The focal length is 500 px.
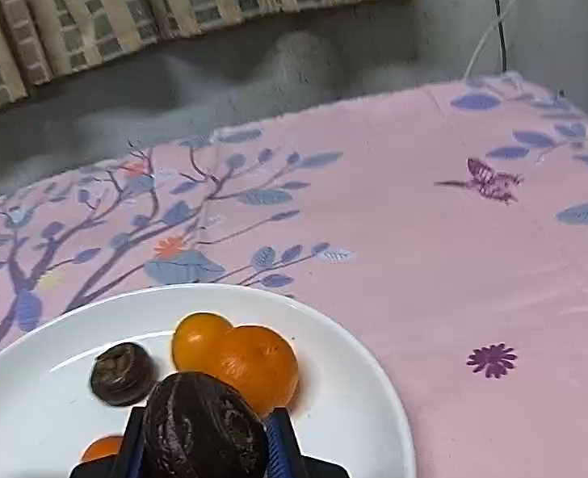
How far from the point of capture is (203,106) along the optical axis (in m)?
1.014

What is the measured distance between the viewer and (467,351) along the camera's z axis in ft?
0.815

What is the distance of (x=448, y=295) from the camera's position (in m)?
0.289

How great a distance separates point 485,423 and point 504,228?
167 mm

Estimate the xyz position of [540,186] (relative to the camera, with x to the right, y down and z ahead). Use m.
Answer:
(0.201, -0.047, 0.367)

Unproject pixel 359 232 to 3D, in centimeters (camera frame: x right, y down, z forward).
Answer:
(4.8, -0.5, 36.4)

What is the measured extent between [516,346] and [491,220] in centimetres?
12.7

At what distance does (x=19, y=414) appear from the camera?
24.9 cm

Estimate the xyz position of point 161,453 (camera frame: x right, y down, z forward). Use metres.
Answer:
(-0.026, 0.044, 0.093)

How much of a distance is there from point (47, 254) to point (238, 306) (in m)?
0.238

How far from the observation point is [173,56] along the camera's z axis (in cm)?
95.5

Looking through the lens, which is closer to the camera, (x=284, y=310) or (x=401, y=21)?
(x=284, y=310)

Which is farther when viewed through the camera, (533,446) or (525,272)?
(525,272)

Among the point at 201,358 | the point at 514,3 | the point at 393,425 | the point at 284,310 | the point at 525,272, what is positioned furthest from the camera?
the point at 514,3

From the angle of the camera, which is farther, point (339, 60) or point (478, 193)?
point (339, 60)

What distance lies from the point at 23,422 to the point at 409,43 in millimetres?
983

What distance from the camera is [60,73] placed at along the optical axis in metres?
0.858

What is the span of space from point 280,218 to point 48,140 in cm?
83.3

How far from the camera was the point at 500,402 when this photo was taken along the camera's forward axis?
0.708 feet

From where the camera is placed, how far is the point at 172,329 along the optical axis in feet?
0.932

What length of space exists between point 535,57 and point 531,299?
94.2cm

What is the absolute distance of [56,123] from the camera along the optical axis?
0.991m

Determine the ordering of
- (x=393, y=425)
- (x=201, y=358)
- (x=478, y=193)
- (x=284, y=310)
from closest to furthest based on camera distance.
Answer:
(x=393, y=425) < (x=201, y=358) < (x=284, y=310) < (x=478, y=193)
